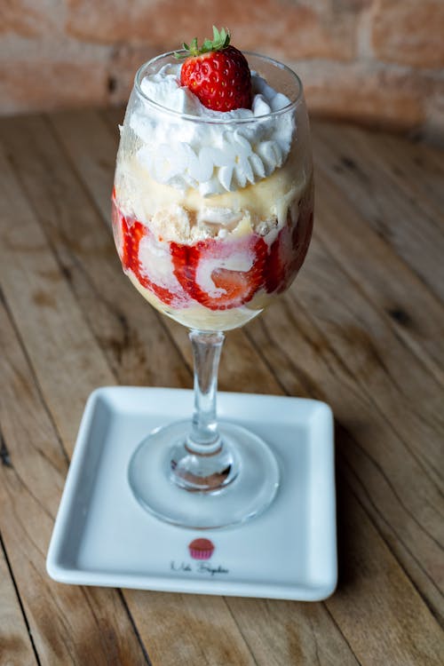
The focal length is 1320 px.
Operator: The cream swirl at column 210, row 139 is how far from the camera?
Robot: Estimated at 48.8 cm.
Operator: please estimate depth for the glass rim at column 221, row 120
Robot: About 48.5 cm.
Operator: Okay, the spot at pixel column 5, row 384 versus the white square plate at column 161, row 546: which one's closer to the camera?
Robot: That's the white square plate at column 161, row 546.
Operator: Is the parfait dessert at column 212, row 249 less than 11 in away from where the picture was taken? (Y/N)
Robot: N
